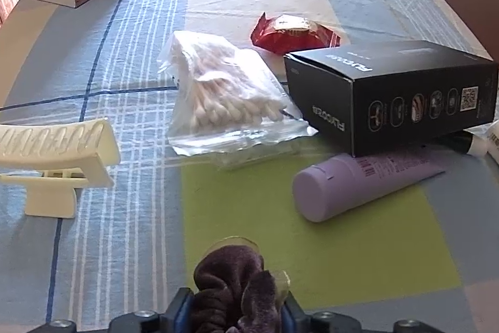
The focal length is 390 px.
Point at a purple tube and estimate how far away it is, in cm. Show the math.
Pixel: (353, 185)
Opposite edges: (357, 157), (375, 200)
Size in pixels = √((375 − 357)² + (200 − 157)²) = 47 px
True size ≈ 2.6 cm
Depth = focal length × true size ÷ size in pixels = 390 × 2.6 ÷ 47 = 21.6 cm
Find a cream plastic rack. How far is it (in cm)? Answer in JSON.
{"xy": [47, 154], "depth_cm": 18.4}
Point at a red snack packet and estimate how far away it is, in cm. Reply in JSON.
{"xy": [291, 33], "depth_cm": 27.6}
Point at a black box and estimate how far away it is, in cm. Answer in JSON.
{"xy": [394, 91], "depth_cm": 19.0}
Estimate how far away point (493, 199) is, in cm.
22.2
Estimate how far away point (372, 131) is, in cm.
19.8
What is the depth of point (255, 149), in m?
0.226
